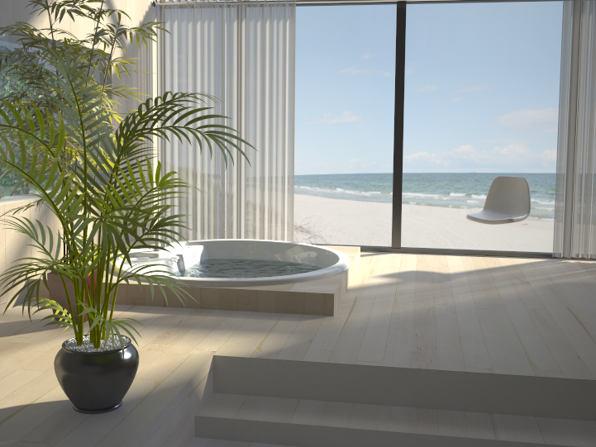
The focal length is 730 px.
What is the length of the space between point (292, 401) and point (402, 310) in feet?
3.82

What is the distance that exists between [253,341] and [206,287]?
704mm

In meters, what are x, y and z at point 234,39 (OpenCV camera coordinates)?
(-0.53, -1.53, 6.02)

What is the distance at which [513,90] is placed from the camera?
1549cm

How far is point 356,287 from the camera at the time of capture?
15.7 ft

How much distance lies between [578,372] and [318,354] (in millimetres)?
1116

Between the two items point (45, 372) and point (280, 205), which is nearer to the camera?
point (45, 372)

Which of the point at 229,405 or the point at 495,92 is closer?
the point at 229,405

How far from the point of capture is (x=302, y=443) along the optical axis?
301 centimetres

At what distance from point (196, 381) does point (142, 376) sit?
0.73ft

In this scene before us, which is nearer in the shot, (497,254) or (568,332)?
(568,332)

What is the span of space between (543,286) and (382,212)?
11500mm

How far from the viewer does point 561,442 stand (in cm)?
285

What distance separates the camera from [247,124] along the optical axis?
6.08 m

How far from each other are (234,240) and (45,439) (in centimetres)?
333

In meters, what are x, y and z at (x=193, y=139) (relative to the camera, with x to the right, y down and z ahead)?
(-0.89, -0.72, 6.22)

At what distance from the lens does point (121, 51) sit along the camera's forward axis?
5.50 meters

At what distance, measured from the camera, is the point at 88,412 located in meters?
2.63

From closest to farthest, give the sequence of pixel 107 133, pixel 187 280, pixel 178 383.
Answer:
1. pixel 107 133
2. pixel 178 383
3. pixel 187 280

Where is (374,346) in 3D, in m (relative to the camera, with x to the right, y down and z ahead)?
(0.36, 0.58, 3.48)

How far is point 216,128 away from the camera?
20.1ft

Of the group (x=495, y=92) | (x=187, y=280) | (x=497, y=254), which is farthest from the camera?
(x=495, y=92)

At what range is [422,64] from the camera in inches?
624
